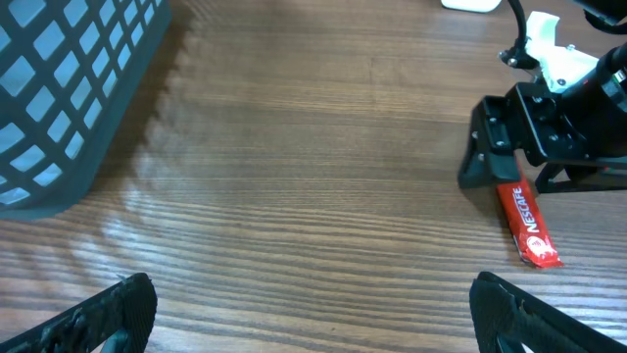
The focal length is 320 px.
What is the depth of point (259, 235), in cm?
26.8
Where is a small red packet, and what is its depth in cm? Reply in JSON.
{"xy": [527, 226], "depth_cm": 27.1}
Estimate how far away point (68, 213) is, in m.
0.27
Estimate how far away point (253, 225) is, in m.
0.27
